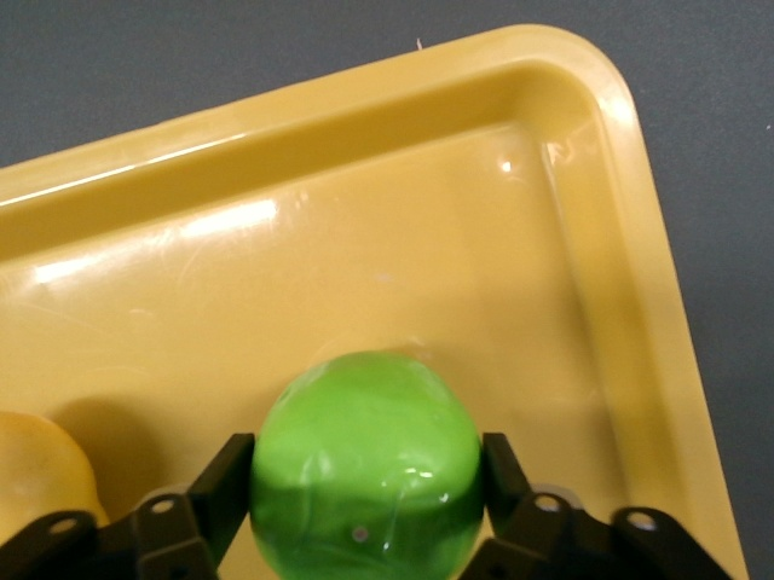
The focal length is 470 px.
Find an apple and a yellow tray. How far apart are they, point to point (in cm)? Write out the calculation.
Apple: at (365, 467), depth ≈ 12.1 cm
Yellow tray: at (629, 218), depth ≈ 16.0 cm
Gap across the image ≈ 11.3 cm
Depth gap = 16.0 - 12.1 = 3.9 cm
Total distance = √(gap across the image² + depth gap²) = √(11.3² + 3.9²) = 12.0 cm
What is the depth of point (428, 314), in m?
0.19
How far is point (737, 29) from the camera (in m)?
0.19
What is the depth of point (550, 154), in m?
0.18
